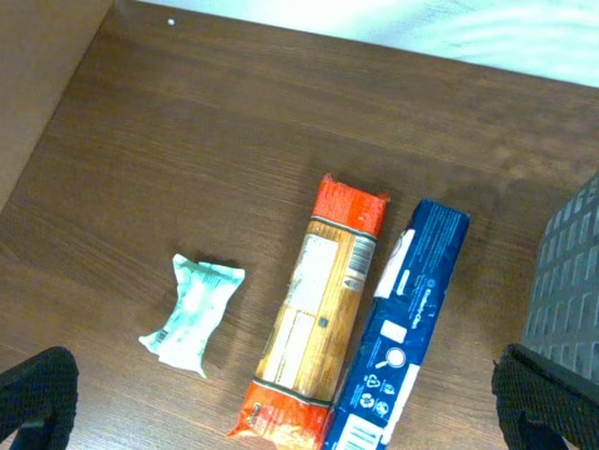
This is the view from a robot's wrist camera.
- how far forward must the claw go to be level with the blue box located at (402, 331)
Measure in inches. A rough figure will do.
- 9in.
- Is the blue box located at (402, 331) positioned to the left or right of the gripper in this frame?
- Right.
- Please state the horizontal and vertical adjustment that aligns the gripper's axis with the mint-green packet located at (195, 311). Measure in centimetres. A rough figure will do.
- Left: 12cm, down: 20cm.
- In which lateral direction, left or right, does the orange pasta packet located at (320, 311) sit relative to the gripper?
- Right.
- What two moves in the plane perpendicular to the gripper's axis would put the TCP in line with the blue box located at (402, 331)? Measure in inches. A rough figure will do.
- Right: 4in, down: 7in.
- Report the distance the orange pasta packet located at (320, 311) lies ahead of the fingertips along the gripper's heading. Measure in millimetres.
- 273mm.
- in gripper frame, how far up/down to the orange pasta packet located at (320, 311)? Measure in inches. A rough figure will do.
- Down: 8in.
